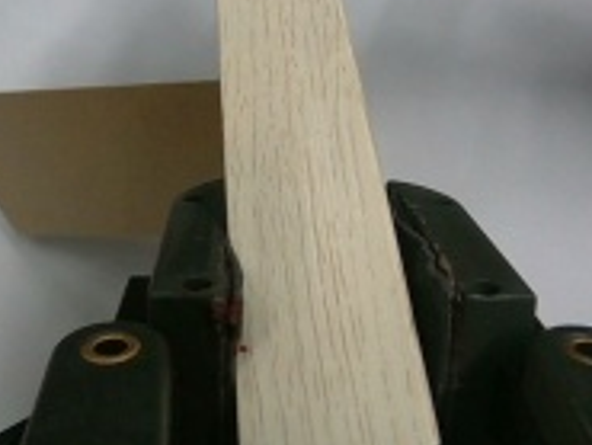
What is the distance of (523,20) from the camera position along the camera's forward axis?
0.43 meters

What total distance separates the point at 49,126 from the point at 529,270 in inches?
8.57

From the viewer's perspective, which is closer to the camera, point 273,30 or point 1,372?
point 273,30

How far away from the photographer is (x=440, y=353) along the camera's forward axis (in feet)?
0.27

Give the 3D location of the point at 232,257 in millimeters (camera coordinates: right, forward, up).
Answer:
(-8, 88, -4)

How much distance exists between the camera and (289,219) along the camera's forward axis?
9.2 cm

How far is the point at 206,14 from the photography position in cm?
40.8

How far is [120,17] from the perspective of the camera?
15.70 inches

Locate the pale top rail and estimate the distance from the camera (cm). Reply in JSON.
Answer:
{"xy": [312, 155], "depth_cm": 9.9}

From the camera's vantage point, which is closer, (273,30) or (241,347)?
(241,347)

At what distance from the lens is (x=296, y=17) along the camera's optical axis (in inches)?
5.08

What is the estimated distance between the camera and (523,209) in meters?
0.34

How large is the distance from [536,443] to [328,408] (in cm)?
2.2

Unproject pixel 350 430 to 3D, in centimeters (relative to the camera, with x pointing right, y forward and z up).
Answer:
(0.6, 7.5, -2.2)

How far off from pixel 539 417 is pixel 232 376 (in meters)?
0.03

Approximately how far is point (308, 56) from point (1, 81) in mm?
292

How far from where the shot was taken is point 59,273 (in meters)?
0.30

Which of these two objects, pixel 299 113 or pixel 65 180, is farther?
pixel 65 180
